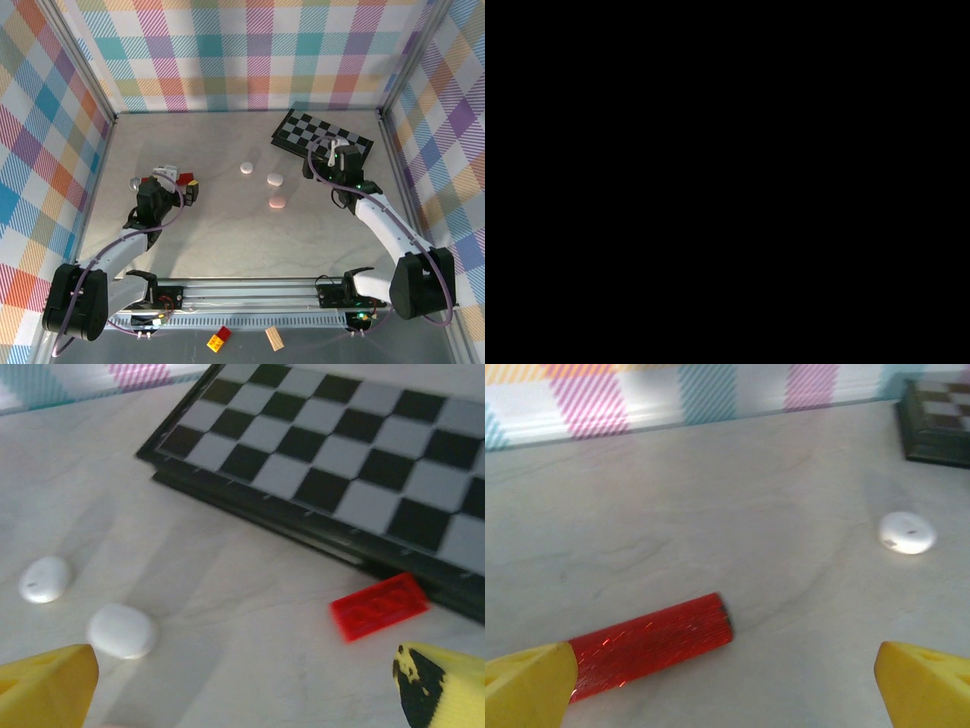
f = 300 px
* **the spot at pixel (956, 609) depth estimate (m):** 0.248
* **farther from lens, the red bar at (651, 644) or the spot at pixel (667, 422):** spot at pixel (667, 422)
* **depth difference (the spot at pixel (860, 479) farther than the spot at pixel (733, 563)) (m):** 0.086
* **the spot at pixel (636, 549)-to-spot at pixel (780, 443) depth gap (m):** 0.131
* **camera depth of the spot at pixel (889, 613) (m):** 0.246
* **dist the red bar at (651, 644) to the spot at pixel (780, 443) (m):** 0.342
